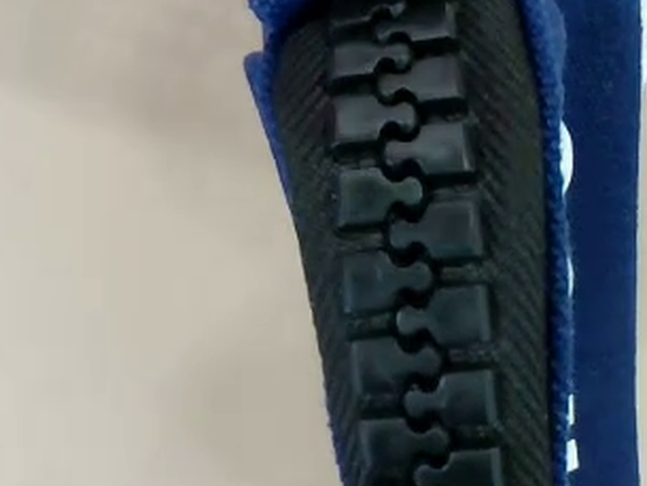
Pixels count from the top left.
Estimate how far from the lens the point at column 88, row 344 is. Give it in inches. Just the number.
14.4
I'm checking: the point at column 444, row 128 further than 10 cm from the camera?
no
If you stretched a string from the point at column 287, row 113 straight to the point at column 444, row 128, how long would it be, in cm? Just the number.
1.8
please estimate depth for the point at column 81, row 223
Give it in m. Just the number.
0.343
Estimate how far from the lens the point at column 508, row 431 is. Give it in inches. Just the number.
2.8
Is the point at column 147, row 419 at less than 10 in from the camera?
no
